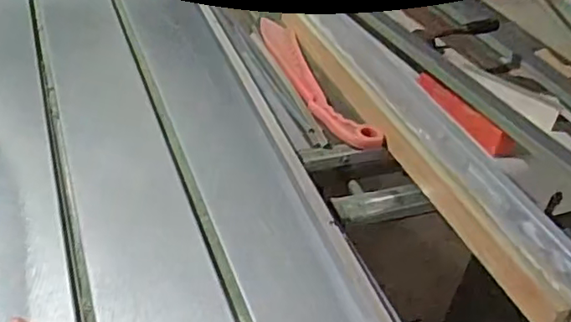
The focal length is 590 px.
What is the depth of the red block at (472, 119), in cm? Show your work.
Edge pixels: (417, 77), (511, 154)
Actual size: about 16.3 cm
Size in the image = sqrt((511 - 417)^2 + (154 - 77)^2) = 122 px
Depth = focal length * actual size / size in the image = 590 * 16.3 / 122 = 78.8 cm
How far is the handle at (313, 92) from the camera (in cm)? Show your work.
Edge pixels: (260, 18), (373, 148)
Actual size: about 27.2 cm
Size in the image = sqrt((373 - 260)^2 + (148 - 18)^2) = 172 px
Depth = focal length * actual size / size in the image = 590 * 27.2 / 172 = 93.3 cm
